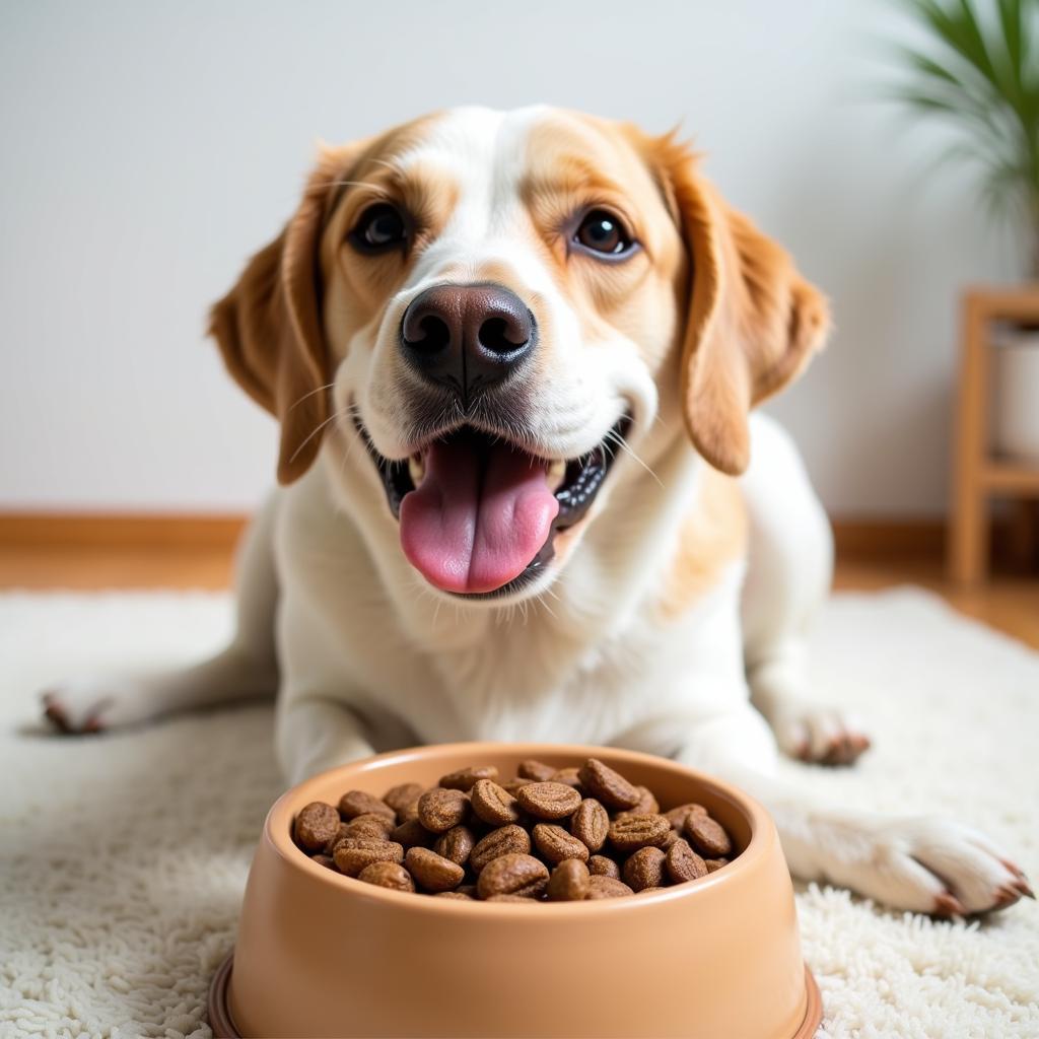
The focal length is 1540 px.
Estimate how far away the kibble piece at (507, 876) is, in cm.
43.1
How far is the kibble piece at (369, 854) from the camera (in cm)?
44.3
